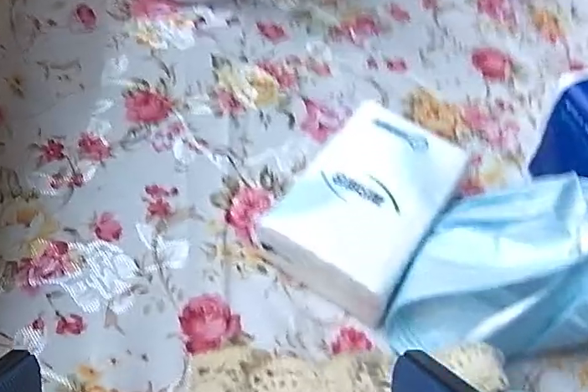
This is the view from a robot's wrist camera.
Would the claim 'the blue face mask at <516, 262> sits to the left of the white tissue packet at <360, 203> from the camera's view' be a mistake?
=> yes
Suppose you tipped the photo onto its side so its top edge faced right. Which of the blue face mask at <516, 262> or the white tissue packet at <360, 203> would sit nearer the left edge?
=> the blue face mask
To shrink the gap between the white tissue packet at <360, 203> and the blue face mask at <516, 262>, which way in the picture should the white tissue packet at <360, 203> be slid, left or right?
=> right
